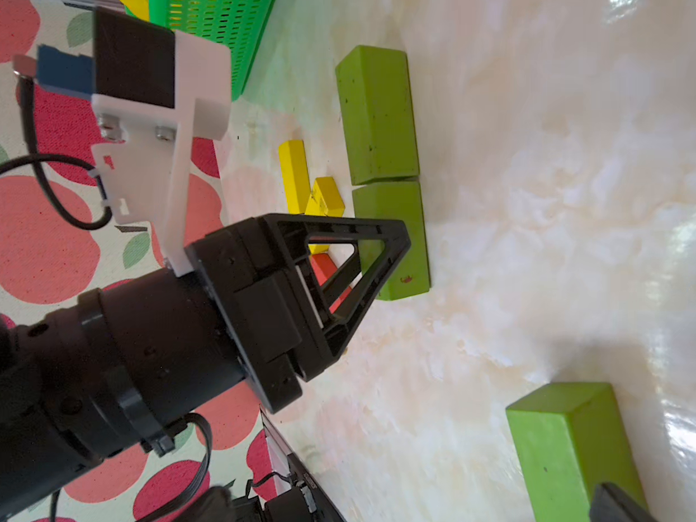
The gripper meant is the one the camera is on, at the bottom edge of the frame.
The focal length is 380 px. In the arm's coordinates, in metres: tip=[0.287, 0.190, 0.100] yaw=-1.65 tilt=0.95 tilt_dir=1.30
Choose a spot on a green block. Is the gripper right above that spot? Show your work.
Green block: at (566, 425)
Where the gripper would land: (565, 411)
Error right in the image: about 0.003 m
Error up in the image: about -0.003 m
Image right, in the arm's axes = (cos(yaw), sin(yaw)) = (cos(-1.65), sin(-1.65)) = (-0.079, -0.997)
Image up, in the arm's axes = (-sin(yaw), cos(yaw)) = (0.997, -0.079)
Move = error right * image right + error up * image up = 0.003 * (-0.079, -0.997) + (-0.003) * (0.997, -0.079) = (-0.003, -0.003) m
Target = tip + move = (0.287, 0.190) + (-0.003, -0.003) = (0.284, 0.187) m
Length of the move = sqrt((-0.003)^2 + (-0.003)^2) = 0.004 m
Lined up (within 0.02 m)? 0.004 < 0.02, so yes
